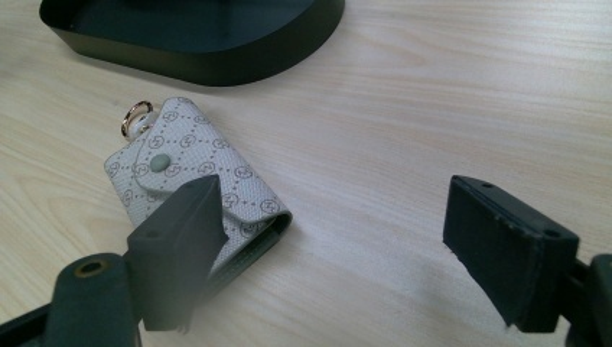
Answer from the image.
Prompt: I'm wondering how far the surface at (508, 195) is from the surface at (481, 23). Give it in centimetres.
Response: Roughly 16.0 cm in a straight line.

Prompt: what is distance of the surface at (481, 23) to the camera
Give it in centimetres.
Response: 19.3 cm, roughly.

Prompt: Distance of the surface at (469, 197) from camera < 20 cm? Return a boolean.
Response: true

